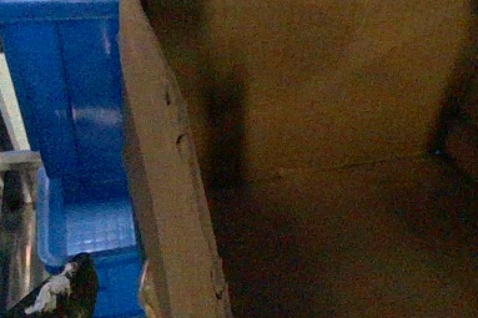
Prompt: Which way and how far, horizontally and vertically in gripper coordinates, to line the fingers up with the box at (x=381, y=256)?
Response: right 0.087 m; down 0.211 m

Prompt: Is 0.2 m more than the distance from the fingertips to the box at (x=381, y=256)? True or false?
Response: false

